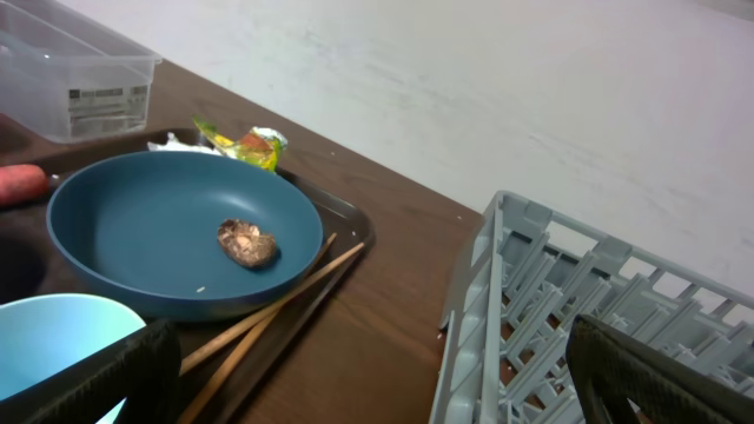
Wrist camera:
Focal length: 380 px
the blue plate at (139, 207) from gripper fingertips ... 13.0 inches
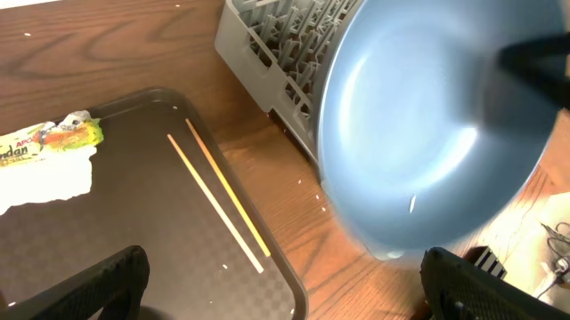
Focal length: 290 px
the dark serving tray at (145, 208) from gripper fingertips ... 13.7 inches
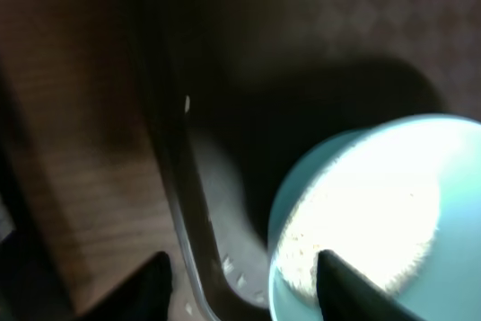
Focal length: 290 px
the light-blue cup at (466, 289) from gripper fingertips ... 4.9 inches
